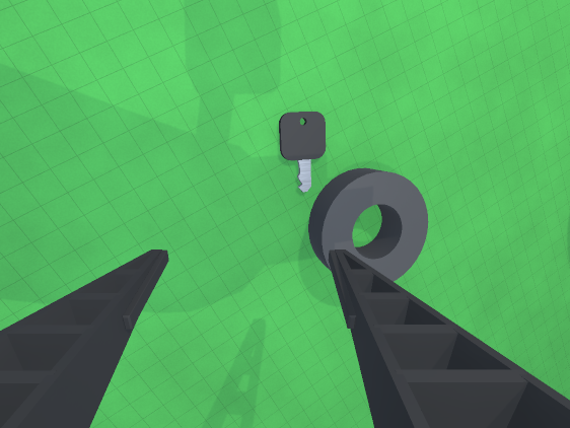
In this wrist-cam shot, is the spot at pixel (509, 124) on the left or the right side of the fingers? Right!
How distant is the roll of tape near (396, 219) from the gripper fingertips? Around 9.8 cm, I'd say.
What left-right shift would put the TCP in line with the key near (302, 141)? 2.6 cm right.
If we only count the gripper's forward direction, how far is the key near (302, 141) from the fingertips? Close to 5.9 cm.
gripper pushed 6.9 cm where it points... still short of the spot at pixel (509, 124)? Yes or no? Yes
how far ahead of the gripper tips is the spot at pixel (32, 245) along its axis The spot at pixel (32, 245) is 1.7 cm ahead.
